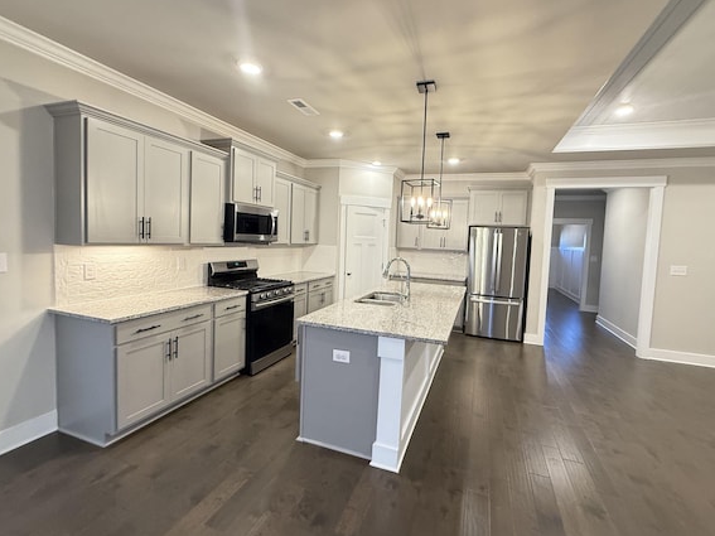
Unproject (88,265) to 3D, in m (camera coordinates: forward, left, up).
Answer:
(2.71, 2.07, 0.02)

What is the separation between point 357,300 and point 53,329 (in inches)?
90.2

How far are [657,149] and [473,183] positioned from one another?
2.50 meters

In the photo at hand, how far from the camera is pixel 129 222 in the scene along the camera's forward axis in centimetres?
268

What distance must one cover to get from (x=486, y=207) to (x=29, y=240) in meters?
5.55

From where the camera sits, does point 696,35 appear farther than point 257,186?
No

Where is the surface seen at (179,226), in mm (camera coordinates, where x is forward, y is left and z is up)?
(3105, 1589, 378)

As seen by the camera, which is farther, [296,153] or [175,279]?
[296,153]

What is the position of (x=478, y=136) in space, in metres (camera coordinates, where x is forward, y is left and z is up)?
(3.76, -1.39, 1.50)

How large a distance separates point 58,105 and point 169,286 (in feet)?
5.39

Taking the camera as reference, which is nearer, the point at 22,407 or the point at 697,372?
the point at 22,407

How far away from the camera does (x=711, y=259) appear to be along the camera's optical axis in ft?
13.6

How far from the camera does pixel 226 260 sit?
13.1 ft

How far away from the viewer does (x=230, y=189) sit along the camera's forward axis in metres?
3.58

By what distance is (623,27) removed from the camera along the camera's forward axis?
172 cm

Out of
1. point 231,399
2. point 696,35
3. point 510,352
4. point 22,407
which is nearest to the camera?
point 696,35

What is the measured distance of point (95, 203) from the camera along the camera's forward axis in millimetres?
2446

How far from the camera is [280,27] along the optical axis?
1.96 m

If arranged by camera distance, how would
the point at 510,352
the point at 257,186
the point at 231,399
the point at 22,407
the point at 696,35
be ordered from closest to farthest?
the point at 696,35
the point at 22,407
the point at 231,399
the point at 257,186
the point at 510,352

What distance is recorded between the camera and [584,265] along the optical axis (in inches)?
304

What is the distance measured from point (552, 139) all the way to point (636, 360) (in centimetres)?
320

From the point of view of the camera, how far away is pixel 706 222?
4.15m

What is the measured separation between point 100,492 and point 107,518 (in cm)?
26
